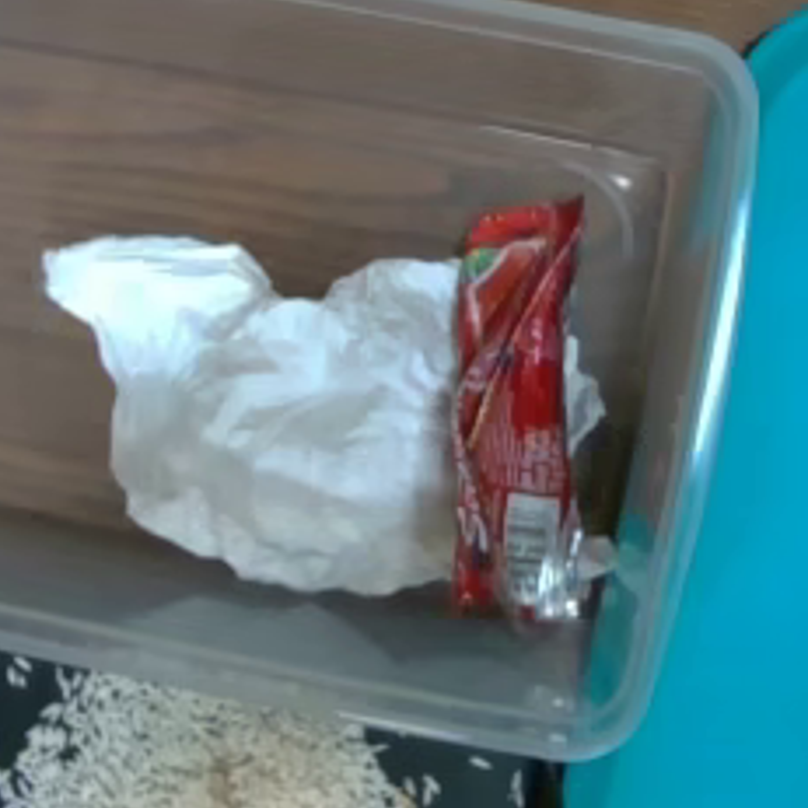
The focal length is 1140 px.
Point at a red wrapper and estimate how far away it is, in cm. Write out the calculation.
Position in the image: (522, 246)
Opposite edges: (515, 208), (518, 617)
Size in the image = √((518 - 515)² + (617 - 208)²) = 409 px
Actual size ≈ 12.8 cm
Depth = focal length · actual size / size in the image = 1140 · 12.8 / 409 = 35.7 cm
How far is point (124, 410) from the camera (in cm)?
37.2
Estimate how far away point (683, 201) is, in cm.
34.5
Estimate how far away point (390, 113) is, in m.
0.385
